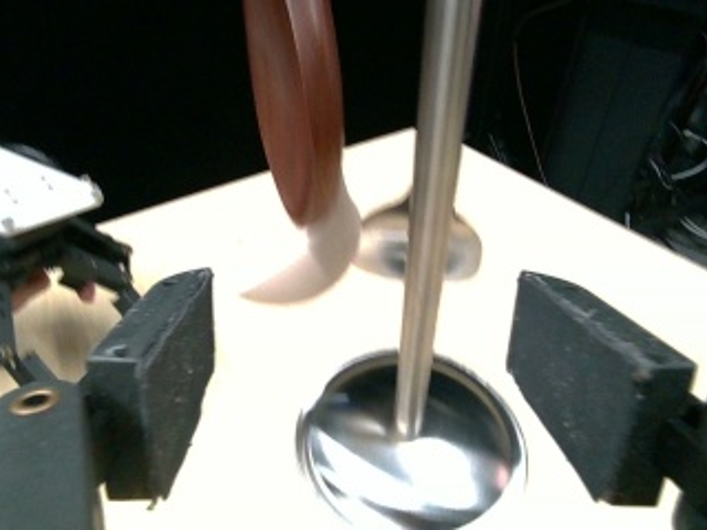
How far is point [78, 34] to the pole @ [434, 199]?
Somewhere around 41.3 inches.
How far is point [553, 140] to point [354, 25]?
Somewhere around 26.8 inches.
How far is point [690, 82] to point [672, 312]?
Somewhere around 48.8 inches.
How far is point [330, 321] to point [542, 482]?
Somewhere around 7.3 inches.
